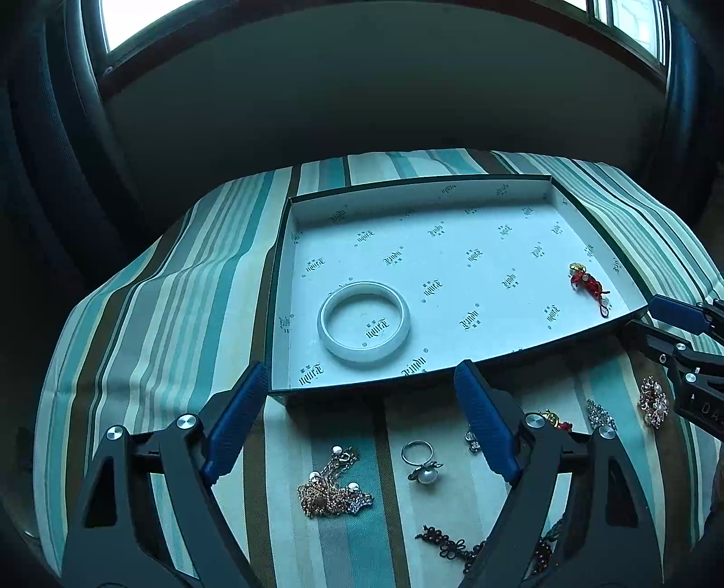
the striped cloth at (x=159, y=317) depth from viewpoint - 24 cm
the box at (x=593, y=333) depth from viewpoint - 15 cm
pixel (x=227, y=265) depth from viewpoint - 28 cm
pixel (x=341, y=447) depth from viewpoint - 16 cm
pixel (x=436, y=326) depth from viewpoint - 20 cm
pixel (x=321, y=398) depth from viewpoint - 16 cm
